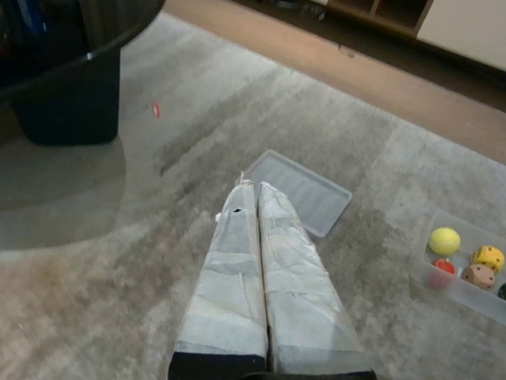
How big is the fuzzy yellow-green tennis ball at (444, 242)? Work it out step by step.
Real size ≈ 6.7 cm
Endpoints: (444, 227), (444, 255)
Apparent size = 255 - 227 = 28 px
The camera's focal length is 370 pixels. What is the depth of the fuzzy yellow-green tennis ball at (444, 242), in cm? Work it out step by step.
Distance = focal length · real size / apparent size = 370 · 6.7 / 28 = 88.5 cm
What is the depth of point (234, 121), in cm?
117.9
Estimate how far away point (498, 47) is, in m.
1.27
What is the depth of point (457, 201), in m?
1.04
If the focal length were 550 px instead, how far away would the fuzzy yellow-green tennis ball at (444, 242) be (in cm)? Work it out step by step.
Distance = focal length · real size / apparent size = 550 · 6.7 / 28 = 131.6 cm
